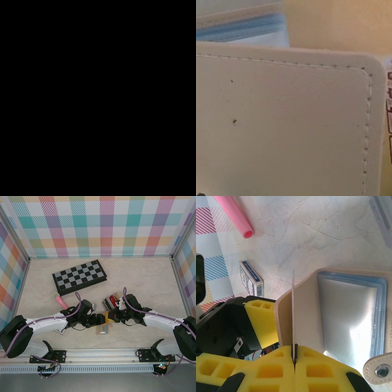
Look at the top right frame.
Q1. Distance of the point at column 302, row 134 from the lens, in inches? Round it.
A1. Around 3 in

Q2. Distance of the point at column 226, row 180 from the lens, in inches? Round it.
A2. Around 4 in

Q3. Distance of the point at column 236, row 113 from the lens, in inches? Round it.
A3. Around 3 in

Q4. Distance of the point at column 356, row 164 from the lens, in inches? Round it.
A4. Around 3 in

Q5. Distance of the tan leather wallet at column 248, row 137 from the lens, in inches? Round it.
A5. Around 3 in

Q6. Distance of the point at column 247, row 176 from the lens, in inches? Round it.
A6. Around 3 in

